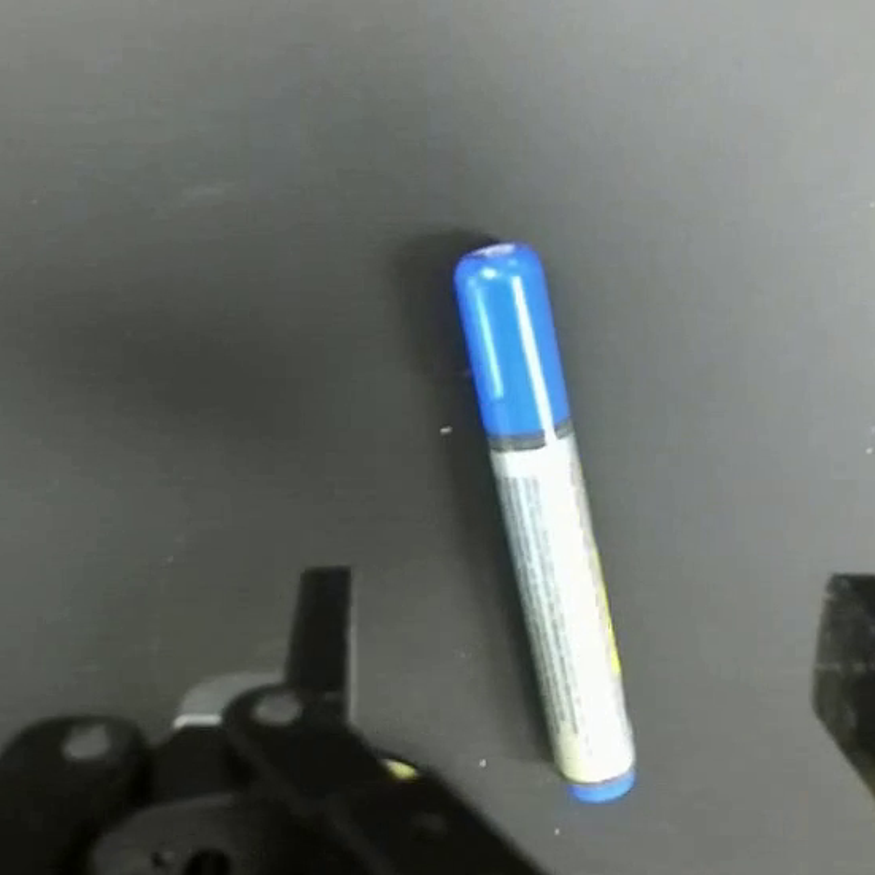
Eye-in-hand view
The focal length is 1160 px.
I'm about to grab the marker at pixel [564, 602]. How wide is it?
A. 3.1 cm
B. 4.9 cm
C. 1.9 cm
C. 1.9 cm
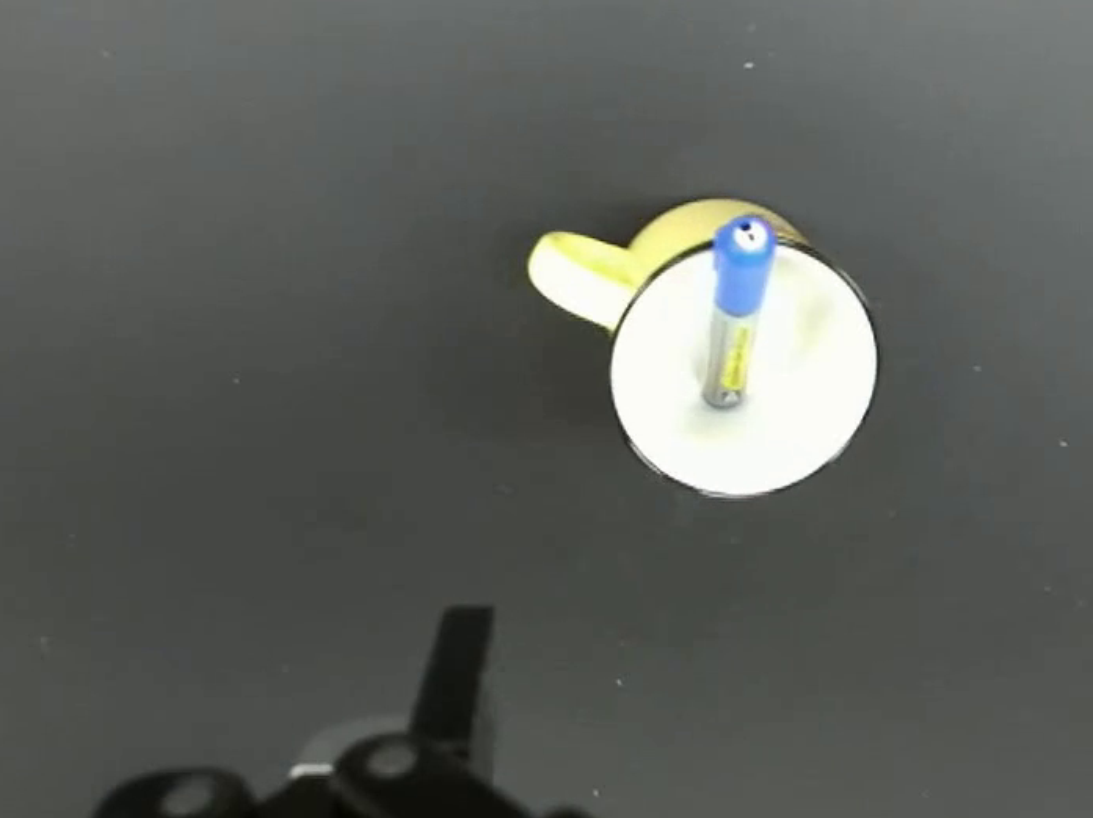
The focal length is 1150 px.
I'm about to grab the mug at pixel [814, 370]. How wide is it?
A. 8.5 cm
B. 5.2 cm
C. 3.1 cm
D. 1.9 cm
A. 8.5 cm
